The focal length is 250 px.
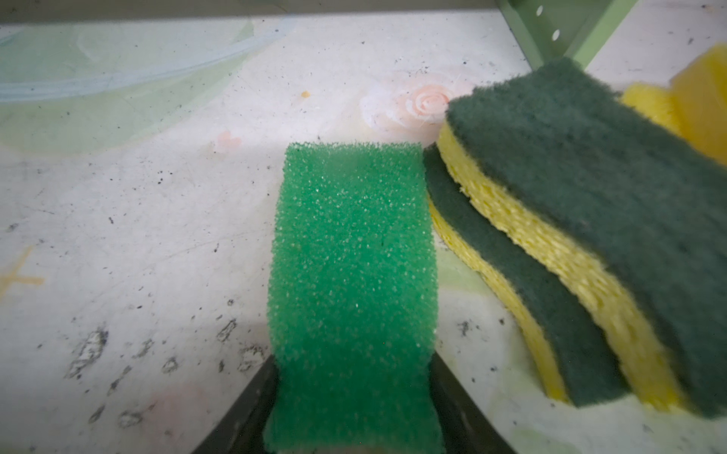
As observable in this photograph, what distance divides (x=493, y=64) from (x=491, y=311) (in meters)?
0.168

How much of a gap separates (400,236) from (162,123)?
0.170 metres

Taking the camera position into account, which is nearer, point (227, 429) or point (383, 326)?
point (227, 429)

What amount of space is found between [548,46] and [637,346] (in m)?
0.188

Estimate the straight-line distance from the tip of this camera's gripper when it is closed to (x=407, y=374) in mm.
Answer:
22

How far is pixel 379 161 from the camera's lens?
111 mm

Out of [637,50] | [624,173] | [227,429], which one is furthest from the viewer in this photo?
[637,50]

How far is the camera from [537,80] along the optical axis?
0.345 feet

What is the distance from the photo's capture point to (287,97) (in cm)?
17.6

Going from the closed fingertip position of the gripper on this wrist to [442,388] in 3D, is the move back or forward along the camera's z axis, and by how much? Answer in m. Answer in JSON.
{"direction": "back", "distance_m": 0.021}

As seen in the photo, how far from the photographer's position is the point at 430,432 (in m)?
0.078

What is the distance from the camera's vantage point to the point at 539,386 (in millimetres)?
101

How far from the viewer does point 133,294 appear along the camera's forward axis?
0.390 ft

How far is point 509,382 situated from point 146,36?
325 mm

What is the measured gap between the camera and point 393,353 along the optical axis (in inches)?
3.29

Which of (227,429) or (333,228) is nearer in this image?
(227,429)

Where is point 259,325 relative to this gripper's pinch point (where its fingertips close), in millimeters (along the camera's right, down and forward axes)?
(-41, -7, 19)

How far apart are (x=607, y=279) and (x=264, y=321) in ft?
0.406

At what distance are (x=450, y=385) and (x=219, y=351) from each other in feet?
0.303

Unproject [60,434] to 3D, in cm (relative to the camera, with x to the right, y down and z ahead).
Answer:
(-11.1, 7.7, 9.7)

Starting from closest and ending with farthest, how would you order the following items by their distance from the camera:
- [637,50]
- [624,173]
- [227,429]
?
[227,429], [624,173], [637,50]

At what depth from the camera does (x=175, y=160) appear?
0.502 ft

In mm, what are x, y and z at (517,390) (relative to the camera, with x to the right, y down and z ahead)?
(64, 64, 101)

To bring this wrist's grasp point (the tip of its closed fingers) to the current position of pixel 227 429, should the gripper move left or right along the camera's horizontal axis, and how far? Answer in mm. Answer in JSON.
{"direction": "left", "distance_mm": 30}

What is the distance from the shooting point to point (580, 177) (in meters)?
0.083

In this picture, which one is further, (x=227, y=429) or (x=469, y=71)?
(x=469, y=71)

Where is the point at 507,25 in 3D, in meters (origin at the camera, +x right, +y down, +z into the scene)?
(0.127, -0.149, 0.210)
